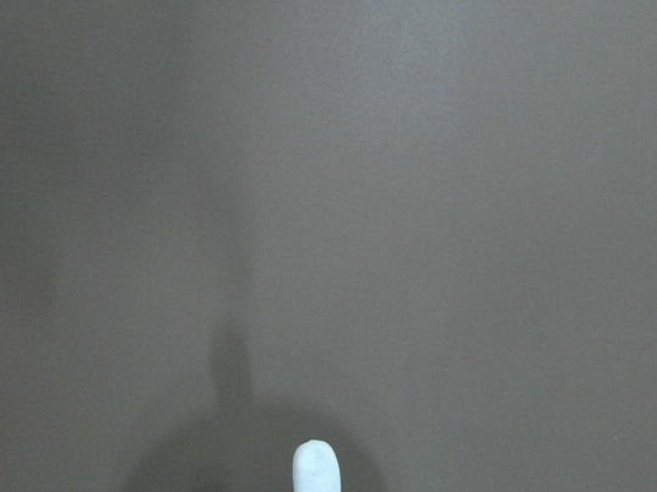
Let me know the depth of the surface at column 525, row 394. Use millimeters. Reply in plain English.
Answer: The range from the camera to the surface at column 525, row 394 is 298 mm.
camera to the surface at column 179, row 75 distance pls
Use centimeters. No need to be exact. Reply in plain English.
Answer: The depth of the surface at column 179, row 75 is 26 cm.
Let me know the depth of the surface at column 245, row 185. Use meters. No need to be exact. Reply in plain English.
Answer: The camera sees the surface at column 245, row 185 at a depth of 0.26 m.
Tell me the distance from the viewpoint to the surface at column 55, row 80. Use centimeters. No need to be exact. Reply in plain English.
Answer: The distance from the camera to the surface at column 55, row 80 is 24 cm.
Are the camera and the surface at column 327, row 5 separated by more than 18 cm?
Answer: yes
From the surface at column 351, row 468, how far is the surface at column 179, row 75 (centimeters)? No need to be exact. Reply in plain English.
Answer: The surface at column 179, row 75 lies at a distance from the surface at column 351, row 468 of about 20 cm.
